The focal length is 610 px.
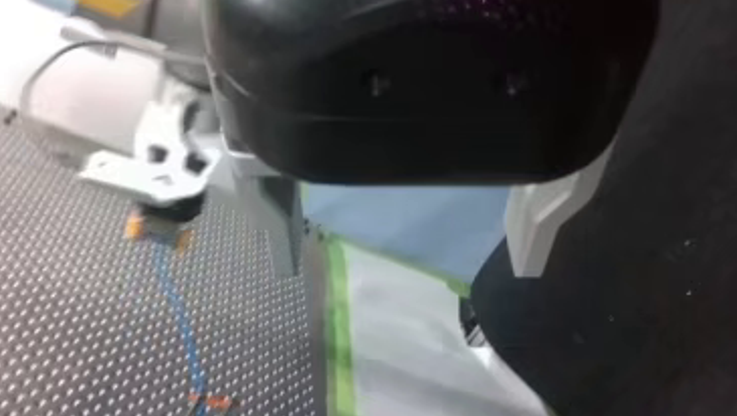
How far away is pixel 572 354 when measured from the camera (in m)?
0.98

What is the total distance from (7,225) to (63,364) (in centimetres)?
23.1

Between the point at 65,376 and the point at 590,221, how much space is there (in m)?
0.76

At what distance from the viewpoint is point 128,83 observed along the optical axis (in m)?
1.15

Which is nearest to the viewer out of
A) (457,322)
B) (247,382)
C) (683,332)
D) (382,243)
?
(247,382)

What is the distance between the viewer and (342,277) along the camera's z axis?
103.5 centimetres

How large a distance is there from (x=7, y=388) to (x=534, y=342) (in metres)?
0.77

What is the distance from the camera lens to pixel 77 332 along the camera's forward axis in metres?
0.67

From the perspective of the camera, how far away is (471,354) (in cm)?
103.3

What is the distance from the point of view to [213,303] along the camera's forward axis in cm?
81.5

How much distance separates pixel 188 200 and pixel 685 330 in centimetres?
66.4

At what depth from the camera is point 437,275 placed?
1.22m

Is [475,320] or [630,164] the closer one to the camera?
[630,164]

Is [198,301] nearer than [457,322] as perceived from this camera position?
Yes

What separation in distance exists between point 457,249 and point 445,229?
0.165 feet

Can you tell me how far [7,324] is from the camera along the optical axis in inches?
24.86

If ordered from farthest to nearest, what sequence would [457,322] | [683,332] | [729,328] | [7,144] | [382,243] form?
[382,243]
[457,322]
[7,144]
[683,332]
[729,328]

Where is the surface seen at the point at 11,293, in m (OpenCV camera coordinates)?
(-0.392, 0.094, 0.667)

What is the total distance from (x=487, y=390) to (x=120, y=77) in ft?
2.81

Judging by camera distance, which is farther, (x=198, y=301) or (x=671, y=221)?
(x=671, y=221)

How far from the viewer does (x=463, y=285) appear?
124.8cm

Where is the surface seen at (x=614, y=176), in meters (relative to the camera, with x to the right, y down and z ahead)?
(0.378, -0.048, 0.953)

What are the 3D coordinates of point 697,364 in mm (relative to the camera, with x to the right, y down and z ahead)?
(429, 204, 801)
